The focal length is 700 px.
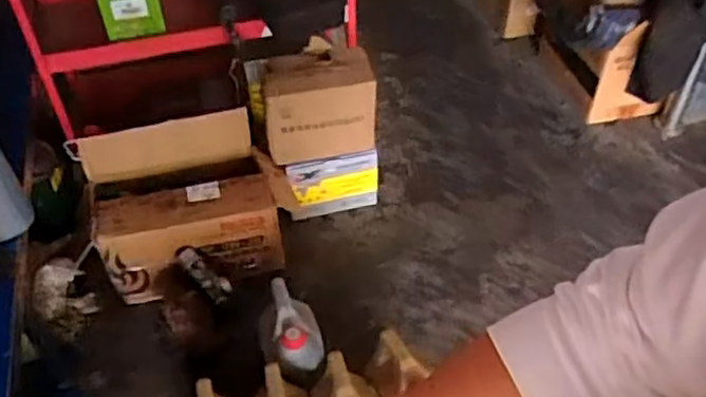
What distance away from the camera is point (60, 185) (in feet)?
5.760

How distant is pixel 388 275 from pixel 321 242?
220 mm

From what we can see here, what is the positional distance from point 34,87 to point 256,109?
59.6 cm

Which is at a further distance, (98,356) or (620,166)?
(620,166)

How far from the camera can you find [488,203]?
6.806 feet

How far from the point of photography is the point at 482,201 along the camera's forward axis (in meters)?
2.091

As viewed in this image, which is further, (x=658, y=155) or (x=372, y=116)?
(x=658, y=155)

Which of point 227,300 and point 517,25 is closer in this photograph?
point 227,300

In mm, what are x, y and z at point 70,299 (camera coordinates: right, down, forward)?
(-669, 239, 1652)

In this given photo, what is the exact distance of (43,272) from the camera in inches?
62.36

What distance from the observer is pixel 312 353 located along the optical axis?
4.749 ft

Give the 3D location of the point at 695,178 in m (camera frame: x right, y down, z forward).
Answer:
(1.043, -0.059, 2.124)

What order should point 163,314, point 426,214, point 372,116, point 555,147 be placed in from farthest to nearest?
point 555,147 > point 426,214 > point 372,116 > point 163,314

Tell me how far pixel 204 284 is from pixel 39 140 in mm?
557

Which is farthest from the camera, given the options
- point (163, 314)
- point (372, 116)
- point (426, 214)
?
point (426, 214)

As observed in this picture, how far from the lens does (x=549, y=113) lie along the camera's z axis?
2.358 m

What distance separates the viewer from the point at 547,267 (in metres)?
1.921

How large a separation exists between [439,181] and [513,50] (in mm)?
746

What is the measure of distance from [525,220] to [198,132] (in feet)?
3.129

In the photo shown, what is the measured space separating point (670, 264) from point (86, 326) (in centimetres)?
151.4

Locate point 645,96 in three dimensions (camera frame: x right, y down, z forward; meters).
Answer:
(0.917, -0.320, 2.192)

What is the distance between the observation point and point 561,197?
6.932ft

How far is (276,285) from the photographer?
1.504m
